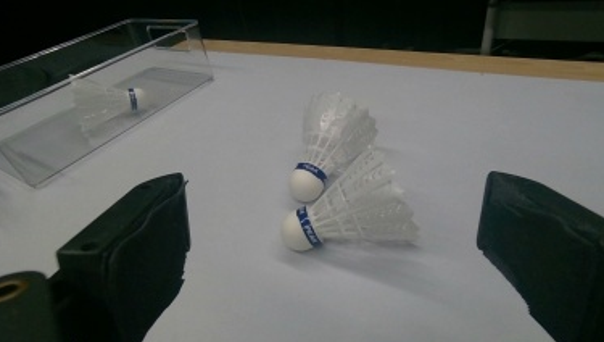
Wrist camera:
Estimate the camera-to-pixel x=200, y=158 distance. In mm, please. Roughly 330 mm.
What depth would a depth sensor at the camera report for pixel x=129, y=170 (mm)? Roughly 333 mm.
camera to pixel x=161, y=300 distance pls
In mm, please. Roughly 77 mm.
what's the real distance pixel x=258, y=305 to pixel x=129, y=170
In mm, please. Roughly 207 mm.
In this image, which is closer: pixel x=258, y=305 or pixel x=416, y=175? Pixel x=258, y=305.
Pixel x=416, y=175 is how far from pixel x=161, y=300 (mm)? Roughly 227 mm.
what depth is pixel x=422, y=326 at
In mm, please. Roughly 178 mm.
